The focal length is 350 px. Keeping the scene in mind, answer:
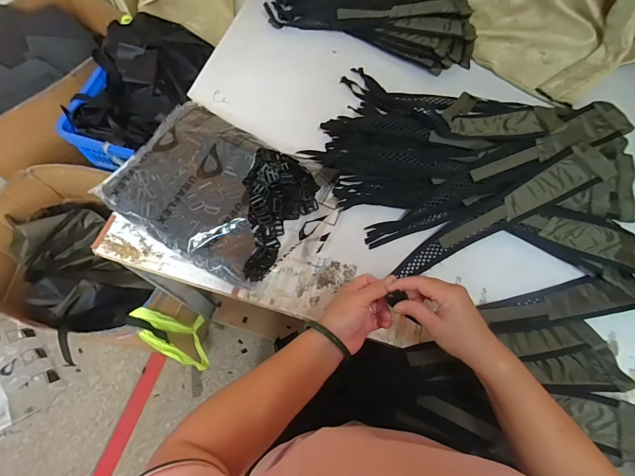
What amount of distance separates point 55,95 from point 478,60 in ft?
3.647

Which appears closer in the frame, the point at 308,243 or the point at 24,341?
the point at 308,243

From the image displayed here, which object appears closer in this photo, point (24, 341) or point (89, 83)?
point (89, 83)

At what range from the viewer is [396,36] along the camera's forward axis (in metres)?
0.788

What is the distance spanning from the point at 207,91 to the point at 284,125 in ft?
0.626

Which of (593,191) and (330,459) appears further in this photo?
(593,191)

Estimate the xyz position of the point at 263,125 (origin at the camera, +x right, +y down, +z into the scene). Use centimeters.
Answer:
(-11.2, -23.4, 72.6)

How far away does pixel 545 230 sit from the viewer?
601mm

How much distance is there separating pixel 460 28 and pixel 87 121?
3.061 ft

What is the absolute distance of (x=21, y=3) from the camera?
1.078m

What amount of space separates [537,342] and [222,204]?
1.833 ft

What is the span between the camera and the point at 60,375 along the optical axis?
116.3 cm

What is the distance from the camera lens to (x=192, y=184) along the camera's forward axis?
0.600 meters

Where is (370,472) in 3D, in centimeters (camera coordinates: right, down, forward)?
(4.6, 20.3, 30.2)

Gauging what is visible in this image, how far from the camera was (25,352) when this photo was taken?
115.2 centimetres

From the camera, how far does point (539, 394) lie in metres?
0.387

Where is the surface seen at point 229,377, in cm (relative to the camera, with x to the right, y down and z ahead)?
(-30.5, 48.3, 120.6)

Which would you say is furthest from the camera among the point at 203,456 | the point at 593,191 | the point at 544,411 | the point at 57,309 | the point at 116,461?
the point at 116,461

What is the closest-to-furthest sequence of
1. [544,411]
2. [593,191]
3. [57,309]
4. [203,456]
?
[203,456] < [544,411] < [593,191] < [57,309]

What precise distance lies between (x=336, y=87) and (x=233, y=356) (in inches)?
37.43

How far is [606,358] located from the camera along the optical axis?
531mm

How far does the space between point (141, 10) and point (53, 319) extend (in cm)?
93.4

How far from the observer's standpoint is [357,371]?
54.1 cm
